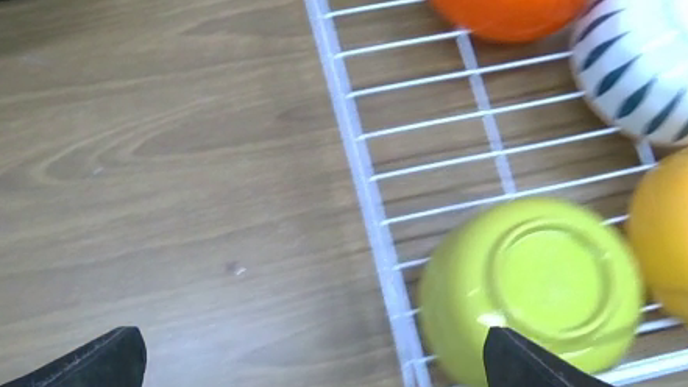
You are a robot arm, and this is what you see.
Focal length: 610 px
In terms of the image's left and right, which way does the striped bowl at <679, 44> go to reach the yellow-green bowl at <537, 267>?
left
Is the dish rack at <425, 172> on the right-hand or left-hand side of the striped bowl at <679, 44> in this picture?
left
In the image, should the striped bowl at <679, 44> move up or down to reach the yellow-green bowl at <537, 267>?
down
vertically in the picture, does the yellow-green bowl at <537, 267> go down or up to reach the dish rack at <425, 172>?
up
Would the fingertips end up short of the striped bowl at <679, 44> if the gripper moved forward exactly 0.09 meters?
yes
